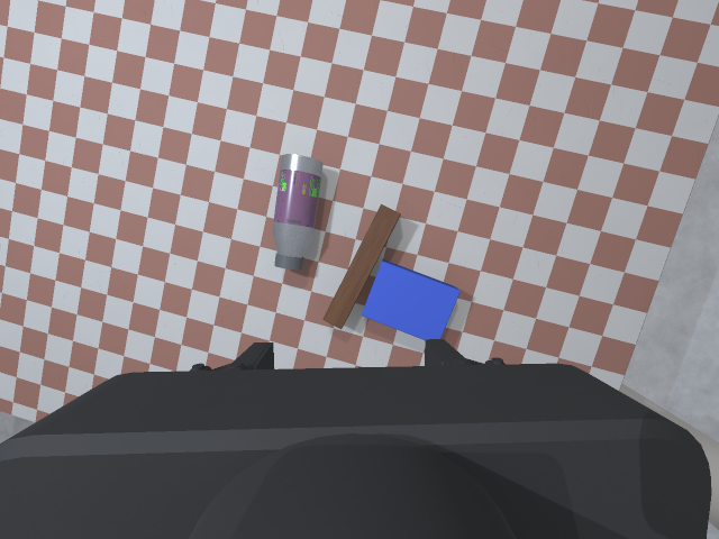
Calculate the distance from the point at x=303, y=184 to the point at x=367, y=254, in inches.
Approximately 3.7 inches.
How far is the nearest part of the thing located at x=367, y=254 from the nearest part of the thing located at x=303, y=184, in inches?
Approximately 1.8 inches.
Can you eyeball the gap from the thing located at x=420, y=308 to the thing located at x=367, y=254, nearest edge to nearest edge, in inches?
Approximately 0.2 inches.
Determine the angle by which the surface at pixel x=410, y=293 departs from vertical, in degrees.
Approximately 90°.
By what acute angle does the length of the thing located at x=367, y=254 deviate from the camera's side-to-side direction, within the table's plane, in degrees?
Approximately 63°.
